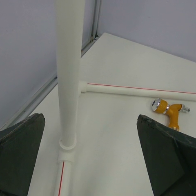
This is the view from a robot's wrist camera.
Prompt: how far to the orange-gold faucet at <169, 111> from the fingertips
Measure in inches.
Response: 13.5 inches

